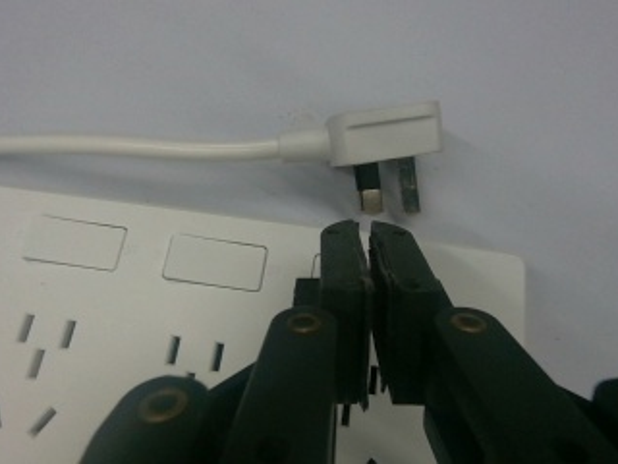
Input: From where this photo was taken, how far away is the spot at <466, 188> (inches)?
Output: ~6.1 in.
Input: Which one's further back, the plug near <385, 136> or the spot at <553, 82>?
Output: The spot at <553, 82>.
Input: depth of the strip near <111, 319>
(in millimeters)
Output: ~123 mm.
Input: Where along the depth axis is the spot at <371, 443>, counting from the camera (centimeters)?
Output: ~11.1 cm.
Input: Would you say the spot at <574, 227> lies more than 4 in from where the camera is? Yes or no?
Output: Yes.
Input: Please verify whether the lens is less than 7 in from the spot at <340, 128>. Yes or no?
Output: Yes.
